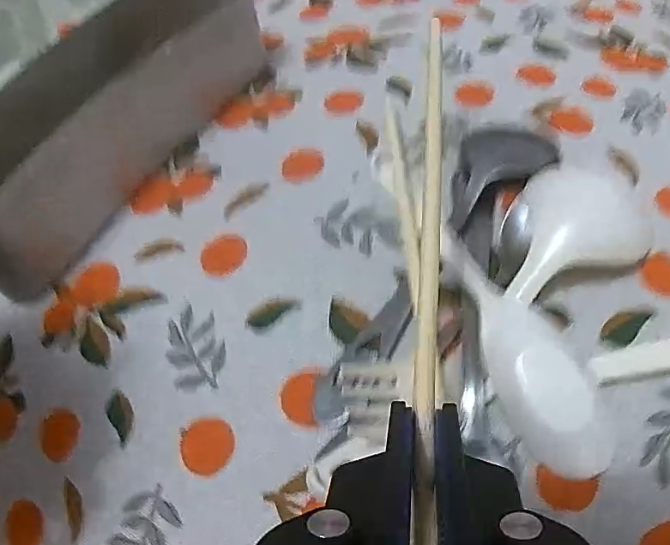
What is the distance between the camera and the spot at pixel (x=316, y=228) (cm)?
21.9 cm.
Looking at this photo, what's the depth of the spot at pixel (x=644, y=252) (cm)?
17.4 cm.
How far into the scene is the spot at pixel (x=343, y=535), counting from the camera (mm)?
74 mm.
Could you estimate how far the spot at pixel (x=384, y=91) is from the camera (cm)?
26.8 cm.
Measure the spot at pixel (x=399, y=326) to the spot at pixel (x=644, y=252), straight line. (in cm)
9.7 cm.
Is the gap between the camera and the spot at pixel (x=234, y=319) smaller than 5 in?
No.
